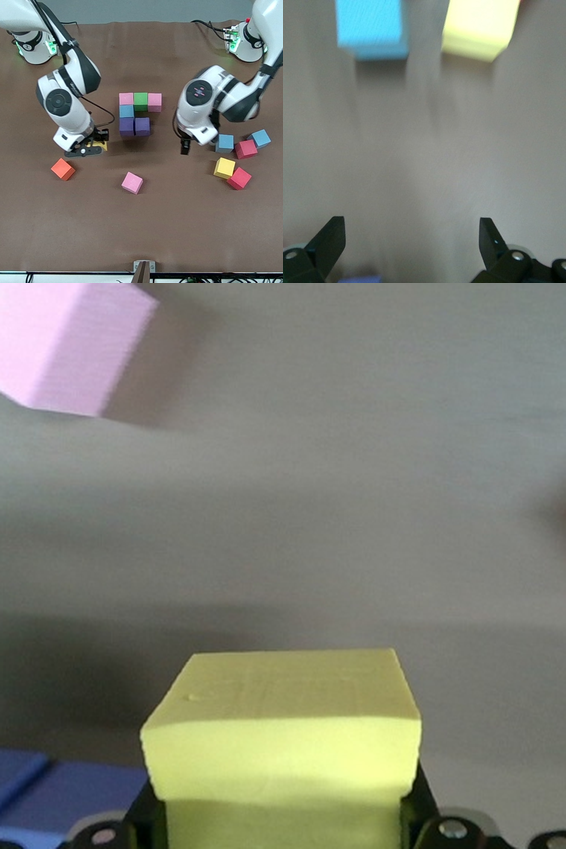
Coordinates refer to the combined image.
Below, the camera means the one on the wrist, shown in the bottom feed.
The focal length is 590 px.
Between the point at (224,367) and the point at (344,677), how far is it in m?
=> I'd say 0.172 m.
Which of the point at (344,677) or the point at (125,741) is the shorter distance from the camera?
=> It looks like the point at (344,677) is nearer.
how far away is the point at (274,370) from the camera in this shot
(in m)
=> I'd say 0.266 m.
